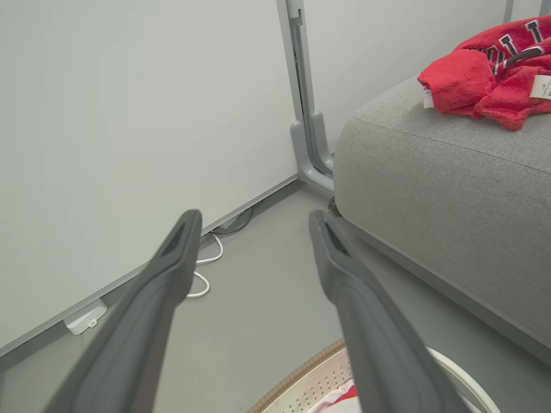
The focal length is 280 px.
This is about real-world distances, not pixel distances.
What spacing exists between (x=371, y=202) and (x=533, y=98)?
0.263m

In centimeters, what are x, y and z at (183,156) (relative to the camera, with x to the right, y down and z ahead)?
(-21.2, -11.7, 64.2)

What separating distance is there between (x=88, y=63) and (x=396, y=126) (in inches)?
21.34

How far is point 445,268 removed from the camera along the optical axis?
0.443 m

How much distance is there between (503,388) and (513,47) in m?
0.502

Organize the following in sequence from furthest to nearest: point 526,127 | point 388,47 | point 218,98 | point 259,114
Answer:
1. point 388,47
2. point 259,114
3. point 218,98
4. point 526,127

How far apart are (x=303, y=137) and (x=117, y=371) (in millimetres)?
810

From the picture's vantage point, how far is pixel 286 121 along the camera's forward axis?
76.6cm

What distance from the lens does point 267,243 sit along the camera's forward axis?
0.784 m

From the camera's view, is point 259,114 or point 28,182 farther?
point 259,114

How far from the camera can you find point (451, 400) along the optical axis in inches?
1.96

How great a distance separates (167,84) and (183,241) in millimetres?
571

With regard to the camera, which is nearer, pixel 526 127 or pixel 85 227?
pixel 526 127

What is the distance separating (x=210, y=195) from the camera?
72.8cm

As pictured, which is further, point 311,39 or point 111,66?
point 311,39

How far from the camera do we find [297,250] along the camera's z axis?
74.0 cm

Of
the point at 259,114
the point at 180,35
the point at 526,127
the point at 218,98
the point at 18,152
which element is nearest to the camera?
the point at 526,127

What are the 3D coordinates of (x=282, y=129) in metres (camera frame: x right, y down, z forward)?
(0.022, -0.214, 0.771)

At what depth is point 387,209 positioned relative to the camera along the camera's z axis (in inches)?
19.44

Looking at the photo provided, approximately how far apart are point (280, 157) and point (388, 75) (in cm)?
47.0

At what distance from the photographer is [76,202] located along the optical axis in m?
0.551

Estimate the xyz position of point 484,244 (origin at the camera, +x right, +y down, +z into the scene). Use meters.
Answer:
(0.272, 0.049, 0.368)

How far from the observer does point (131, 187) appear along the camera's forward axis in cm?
60.5
